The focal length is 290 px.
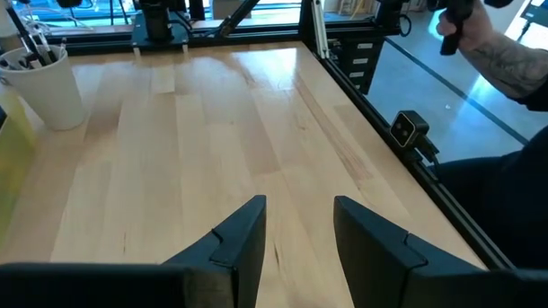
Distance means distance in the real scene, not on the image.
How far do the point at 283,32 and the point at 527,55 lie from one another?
50.3 cm

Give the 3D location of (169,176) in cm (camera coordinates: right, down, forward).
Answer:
(-14.5, 3.1, 40.2)

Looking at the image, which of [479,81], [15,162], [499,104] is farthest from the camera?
[479,81]

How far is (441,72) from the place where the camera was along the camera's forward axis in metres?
2.673

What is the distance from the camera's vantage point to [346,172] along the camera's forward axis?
1.403 ft

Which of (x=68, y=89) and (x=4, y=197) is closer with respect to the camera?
(x=4, y=197)

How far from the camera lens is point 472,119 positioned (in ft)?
7.020

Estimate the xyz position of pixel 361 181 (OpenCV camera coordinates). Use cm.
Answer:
(12.5, 4.0, 41.6)

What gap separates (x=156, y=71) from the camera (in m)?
0.609

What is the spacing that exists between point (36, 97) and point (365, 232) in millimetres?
500

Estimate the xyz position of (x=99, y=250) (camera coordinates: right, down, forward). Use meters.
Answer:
(-0.194, 0.108, 0.317)

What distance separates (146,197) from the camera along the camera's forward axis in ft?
1.227

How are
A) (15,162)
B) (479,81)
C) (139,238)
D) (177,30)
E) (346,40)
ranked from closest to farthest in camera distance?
(139,238)
(15,162)
(177,30)
(346,40)
(479,81)

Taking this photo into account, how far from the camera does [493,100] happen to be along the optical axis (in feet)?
7.727

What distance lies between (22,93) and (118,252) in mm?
279

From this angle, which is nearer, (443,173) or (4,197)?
(4,197)

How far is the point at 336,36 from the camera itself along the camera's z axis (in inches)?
30.80

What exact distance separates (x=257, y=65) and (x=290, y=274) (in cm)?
47.8

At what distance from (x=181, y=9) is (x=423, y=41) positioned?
321.0 cm

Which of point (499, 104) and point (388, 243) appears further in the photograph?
point (499, 104)

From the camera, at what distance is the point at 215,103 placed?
53.6 cm

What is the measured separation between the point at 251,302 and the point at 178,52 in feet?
2.276

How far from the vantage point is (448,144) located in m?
1.910
